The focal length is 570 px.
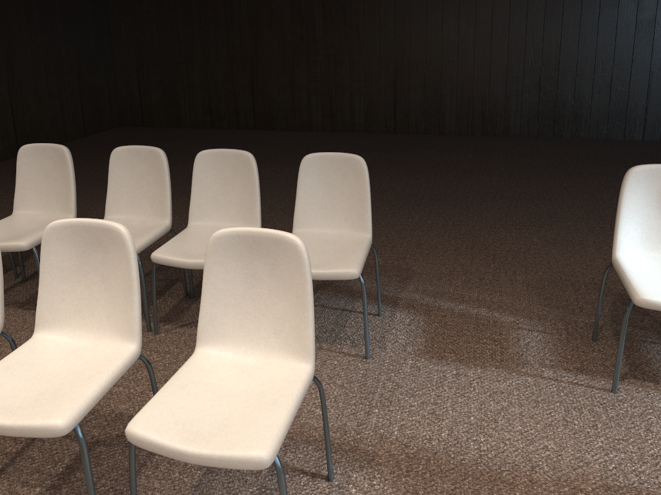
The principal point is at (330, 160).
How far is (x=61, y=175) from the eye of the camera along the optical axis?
11.2 ft

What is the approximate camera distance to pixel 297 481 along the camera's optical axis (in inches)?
78.4

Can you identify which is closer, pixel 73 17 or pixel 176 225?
pixel 176 225

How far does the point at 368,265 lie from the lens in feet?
12.3

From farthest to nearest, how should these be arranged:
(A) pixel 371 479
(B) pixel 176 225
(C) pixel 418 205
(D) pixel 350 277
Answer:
(C) pixel 418 205 > (B) pixel 176 225 > (D) pixel 350 277 > (A) pixel 371 479

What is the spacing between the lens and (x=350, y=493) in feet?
6.36

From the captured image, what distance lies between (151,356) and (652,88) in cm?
682

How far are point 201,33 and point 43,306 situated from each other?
6893 millimetres

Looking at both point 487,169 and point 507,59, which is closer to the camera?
point 487,169

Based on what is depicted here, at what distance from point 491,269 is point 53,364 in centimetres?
262

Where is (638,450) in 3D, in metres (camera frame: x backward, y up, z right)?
(-2.10, -1.08, 1.14)

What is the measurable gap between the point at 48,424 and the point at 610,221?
13.6 feet

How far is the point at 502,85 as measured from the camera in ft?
24.8

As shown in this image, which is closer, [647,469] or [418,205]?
[647,469]

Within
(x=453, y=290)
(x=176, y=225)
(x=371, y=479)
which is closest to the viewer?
(x=371, y=479)

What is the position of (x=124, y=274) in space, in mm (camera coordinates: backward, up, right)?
(-2017, -407, -733)

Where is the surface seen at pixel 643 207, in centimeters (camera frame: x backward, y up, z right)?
(-265, -22, 147)

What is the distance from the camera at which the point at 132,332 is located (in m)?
2.00

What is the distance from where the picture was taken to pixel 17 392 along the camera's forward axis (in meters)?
1.79

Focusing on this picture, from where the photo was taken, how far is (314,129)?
8.37m

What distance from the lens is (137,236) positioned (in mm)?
3071

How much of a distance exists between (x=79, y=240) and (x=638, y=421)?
2.28 metres

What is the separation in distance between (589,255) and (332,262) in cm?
208
